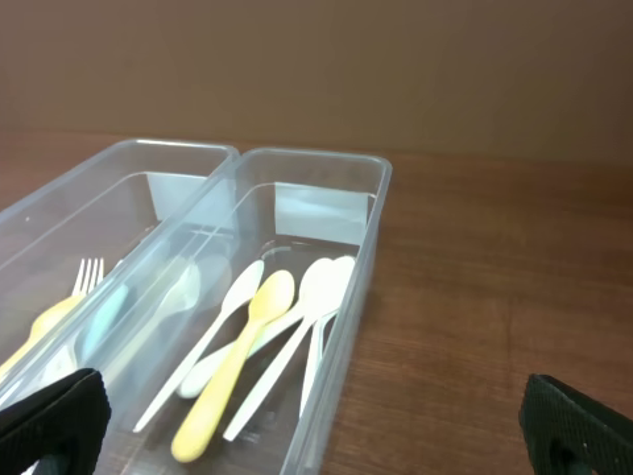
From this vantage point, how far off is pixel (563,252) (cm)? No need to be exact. 40 cm
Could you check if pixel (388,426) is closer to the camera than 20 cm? no
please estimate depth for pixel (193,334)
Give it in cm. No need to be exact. 34 cm
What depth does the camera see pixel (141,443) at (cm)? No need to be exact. 26 cm
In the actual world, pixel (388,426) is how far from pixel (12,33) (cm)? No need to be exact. 76 cm
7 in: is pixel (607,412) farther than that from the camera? no
